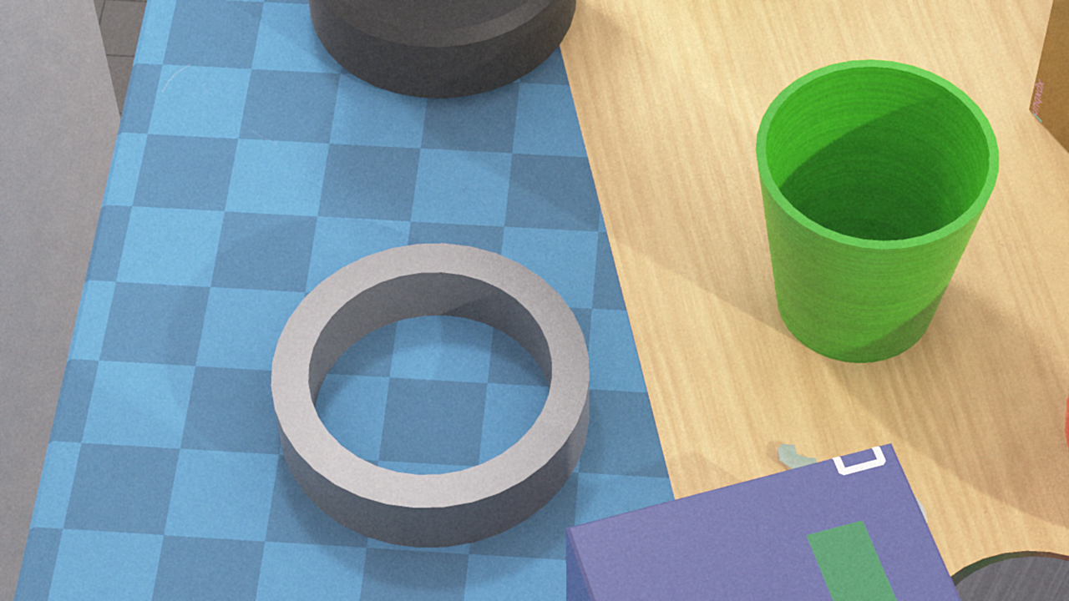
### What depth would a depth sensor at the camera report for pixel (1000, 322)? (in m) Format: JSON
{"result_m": 0.836}

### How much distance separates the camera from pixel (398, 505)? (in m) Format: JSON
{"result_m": 0.772}

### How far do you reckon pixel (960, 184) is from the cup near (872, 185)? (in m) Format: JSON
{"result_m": 0.038}

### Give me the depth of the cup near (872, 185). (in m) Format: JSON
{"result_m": 0.836}

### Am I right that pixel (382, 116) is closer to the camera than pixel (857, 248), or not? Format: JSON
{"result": false}

